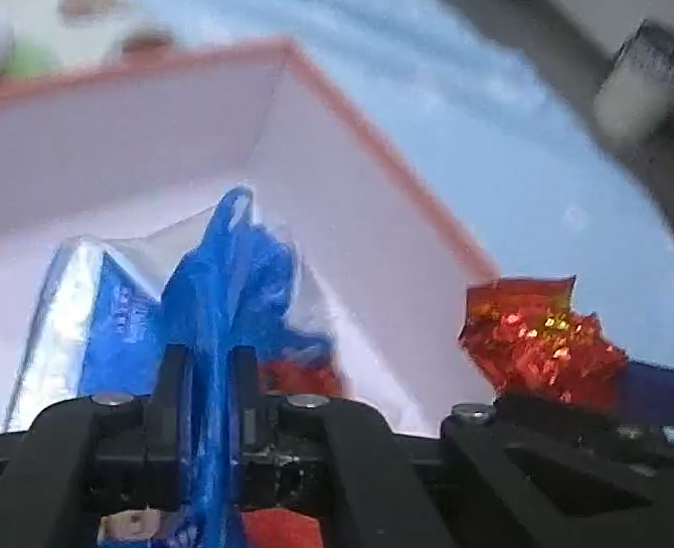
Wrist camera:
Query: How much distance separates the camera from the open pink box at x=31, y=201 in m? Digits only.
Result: 0.392
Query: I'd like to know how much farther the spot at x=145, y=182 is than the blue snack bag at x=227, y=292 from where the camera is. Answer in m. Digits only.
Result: 0.296
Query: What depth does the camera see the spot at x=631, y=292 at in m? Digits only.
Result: 0.623
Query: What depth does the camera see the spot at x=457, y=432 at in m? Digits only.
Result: 0.102
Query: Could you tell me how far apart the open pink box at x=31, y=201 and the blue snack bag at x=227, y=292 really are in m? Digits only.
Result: 0.285
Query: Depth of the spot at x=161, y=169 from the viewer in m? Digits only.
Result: 0.446
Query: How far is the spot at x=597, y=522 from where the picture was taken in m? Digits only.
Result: 0.074
